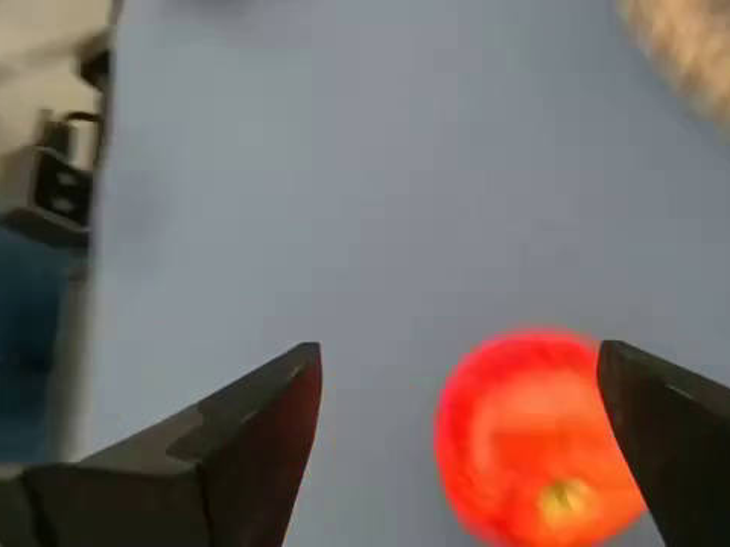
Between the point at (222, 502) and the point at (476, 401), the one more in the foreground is the point at (222, 502).
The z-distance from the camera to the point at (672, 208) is 8 in.
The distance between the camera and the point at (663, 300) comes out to 8 in.
